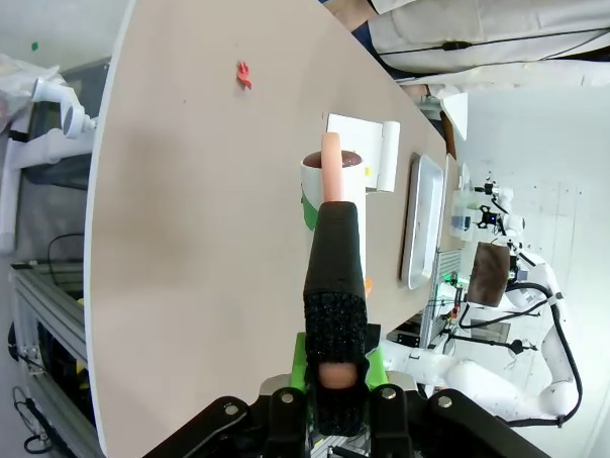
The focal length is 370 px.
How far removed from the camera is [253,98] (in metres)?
0.392

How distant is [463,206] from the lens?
2.285 m

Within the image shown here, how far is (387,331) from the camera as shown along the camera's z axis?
0.886m

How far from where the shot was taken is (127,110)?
0.873 ft

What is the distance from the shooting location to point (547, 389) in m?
0.857

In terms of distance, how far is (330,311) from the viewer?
0.110 metres

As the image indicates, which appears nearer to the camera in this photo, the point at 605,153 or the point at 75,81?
the point at 75,81

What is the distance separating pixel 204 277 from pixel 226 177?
0.347ft

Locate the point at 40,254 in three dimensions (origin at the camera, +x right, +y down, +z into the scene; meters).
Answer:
(-0.778, 0.071, 0.881)

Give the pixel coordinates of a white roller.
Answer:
(317, 189)

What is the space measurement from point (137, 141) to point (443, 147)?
1.151m

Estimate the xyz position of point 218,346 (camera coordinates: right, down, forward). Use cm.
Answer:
(-9.7, 13.1, 38.9)

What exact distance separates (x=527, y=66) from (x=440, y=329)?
2075 millimetres

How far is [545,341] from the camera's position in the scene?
0.953m

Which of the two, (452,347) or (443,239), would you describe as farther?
(452,347)

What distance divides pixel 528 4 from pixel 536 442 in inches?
167.38

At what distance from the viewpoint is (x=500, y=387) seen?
92.6 centimetres

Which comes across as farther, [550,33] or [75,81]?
[75,81]

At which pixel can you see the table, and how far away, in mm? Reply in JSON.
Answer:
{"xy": [187, 209], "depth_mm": 335}
